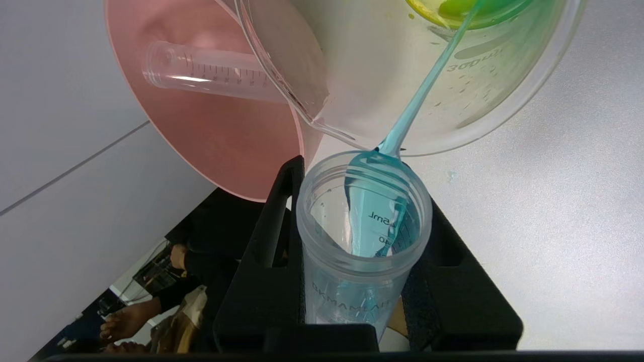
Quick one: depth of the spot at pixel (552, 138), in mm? 169 mm
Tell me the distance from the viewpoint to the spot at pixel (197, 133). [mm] 256 mm
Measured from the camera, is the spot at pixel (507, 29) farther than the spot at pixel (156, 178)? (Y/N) N
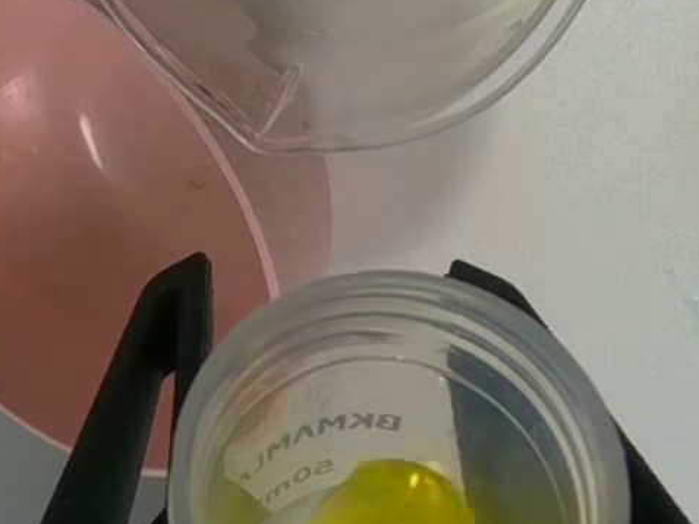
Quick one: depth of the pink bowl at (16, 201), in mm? 289 mm
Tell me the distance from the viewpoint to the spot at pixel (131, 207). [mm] 299 mm
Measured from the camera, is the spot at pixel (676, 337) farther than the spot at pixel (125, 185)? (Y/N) N
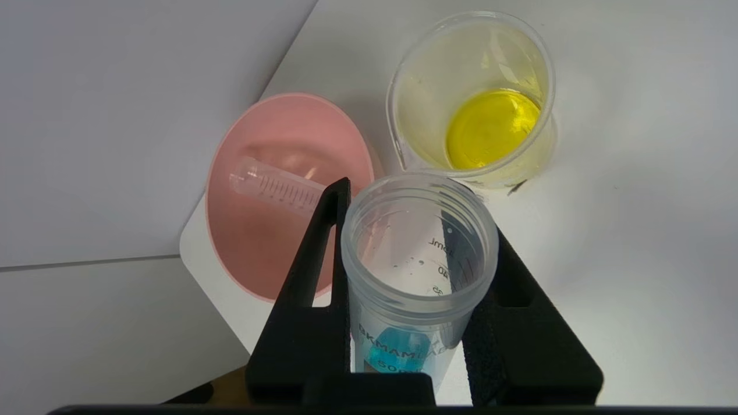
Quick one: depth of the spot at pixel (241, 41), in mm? 318 mm
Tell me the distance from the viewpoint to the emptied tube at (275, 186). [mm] 297 mm
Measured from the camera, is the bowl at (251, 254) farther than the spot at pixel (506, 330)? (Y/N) Y
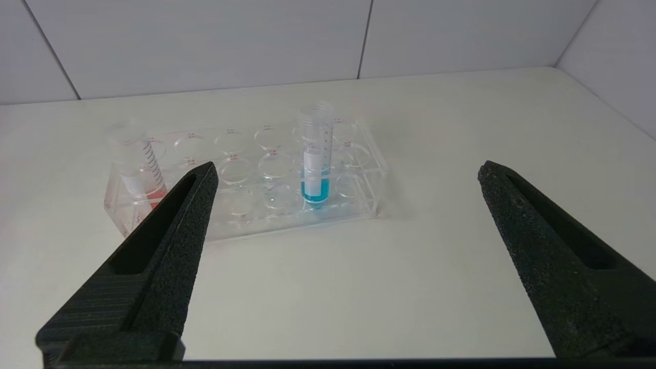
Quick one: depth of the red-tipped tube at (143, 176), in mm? 268 mm
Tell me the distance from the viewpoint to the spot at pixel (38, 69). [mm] 401 mm
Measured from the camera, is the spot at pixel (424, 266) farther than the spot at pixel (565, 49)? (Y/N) N
